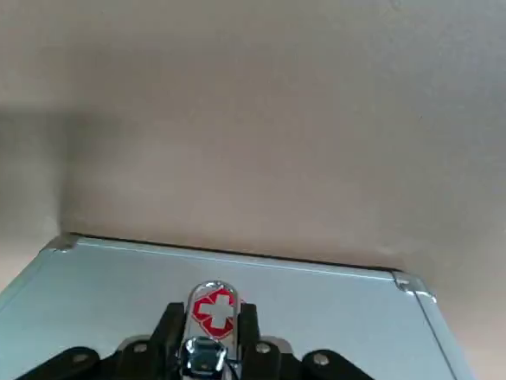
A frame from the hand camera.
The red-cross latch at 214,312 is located 9 mm from the end effector's fingertips.
